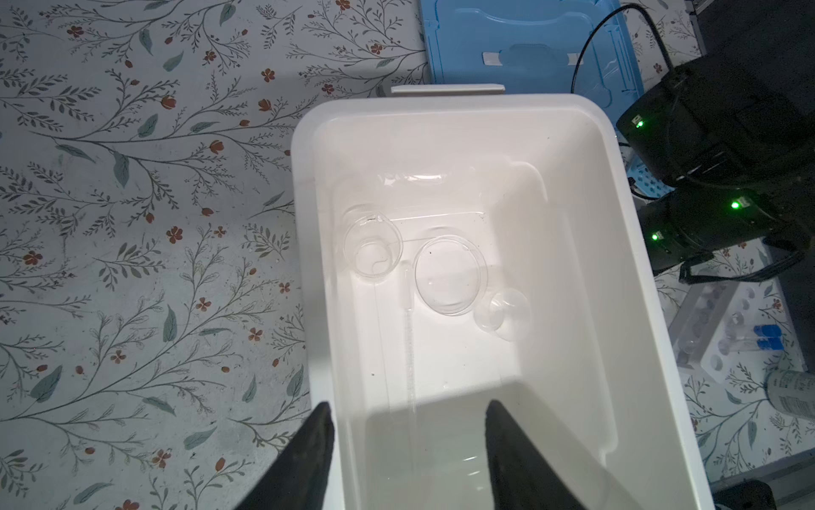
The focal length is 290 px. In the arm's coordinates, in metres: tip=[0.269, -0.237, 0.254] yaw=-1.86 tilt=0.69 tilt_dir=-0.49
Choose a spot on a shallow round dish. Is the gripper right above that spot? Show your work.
Shallow round dish: pixel (448, 266)
Going straight down, the gripper lands at: (371, 350)
Offset right in the picture ~ 0.094 m
Offset up in the picture ~ 0.093 m
Picture right, in the arm's axes = (cos(yaw), sin(yaw)) = (cos(-1.86), sin(-1.86)) = (-0.285, -0.958)
Picture up, in the arm's axes = (-sin(yaw), cos(yaw)) = (0.958, -0.285)
Move = offset right * picture right + offset up * picture up = 0.094 * (-0.285, -0.958) + 0.093 * (0.958, -0.285) = (0.062, -0.117) m
Target = tip + move = (0.269, -0.237) + (0.062, -0.117) = (0.331, -0.354) m
Distance to move = sqrt(0.062**2 + (-0.117)**2) = 0.132 m
Lined up (within 0.02 m)? 0.132 >= 0.02, so no
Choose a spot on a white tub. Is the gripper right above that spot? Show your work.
White tub: pixel (502, 168)
Going straight down, the gripper lands at: (371, 350)
Offset right in the picture ~ 0.119 m
Offset up in the picture ~ 0.165 m
Picture right, in the arm's axes = (cos(yaw), sin(yaw)) = (cos(-1.86), sin(-1.86)) = (-0.285, -0.958)
Picture up, in the arm's axes = (-sin(yaw), cos(yaw)) = (0.958, -0.285)
Move = offset right * picture right + offset up * picture up = 0.119 * (-0.285, -0.958) + 0.165 * (0.958, -0.285) = (0.124, -0.161) m
Target = tip + move = (0.269, -0.237) + (0.124, -0.161) = (0.393, -0.398) m
Distance to move = sqrt(0.124**2 + (-0.161)**2) = 0.203 m
Lined up (within 0.02 m)? 0.203 >= 0.02, so no
